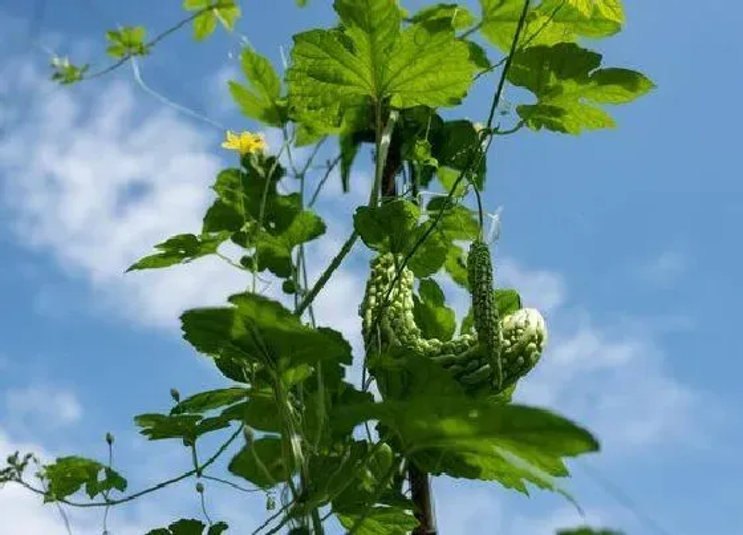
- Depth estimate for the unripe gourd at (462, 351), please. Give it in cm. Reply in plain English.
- Maybe 113.4 cm.
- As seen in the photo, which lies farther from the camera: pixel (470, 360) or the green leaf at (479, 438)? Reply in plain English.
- Pixel (470, 360) sits farther back.
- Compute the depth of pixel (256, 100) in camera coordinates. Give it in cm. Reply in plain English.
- 140.7 cm, roughly.
